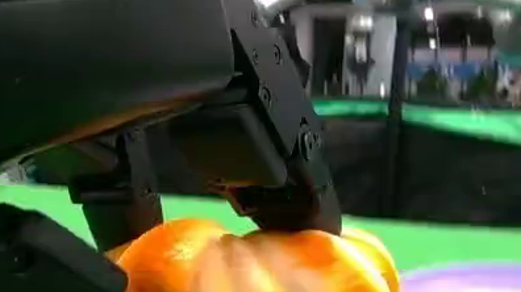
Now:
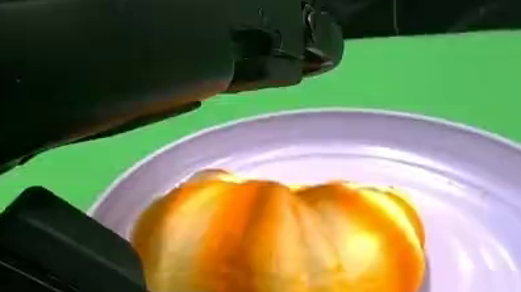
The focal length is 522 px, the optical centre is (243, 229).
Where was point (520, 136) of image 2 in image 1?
out of view
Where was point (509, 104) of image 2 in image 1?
out of view
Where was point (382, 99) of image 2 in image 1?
out of view
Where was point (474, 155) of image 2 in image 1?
out of view
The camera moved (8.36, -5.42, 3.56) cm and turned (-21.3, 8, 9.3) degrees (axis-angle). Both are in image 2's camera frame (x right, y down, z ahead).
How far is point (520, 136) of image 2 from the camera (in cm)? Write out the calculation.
In image 1: out of view, so can't triangulate
Depth ~ 28.9 cm
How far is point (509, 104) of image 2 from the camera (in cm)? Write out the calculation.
In image 1: out of view, so can't triangulate
Depth ~ 32.5 cm
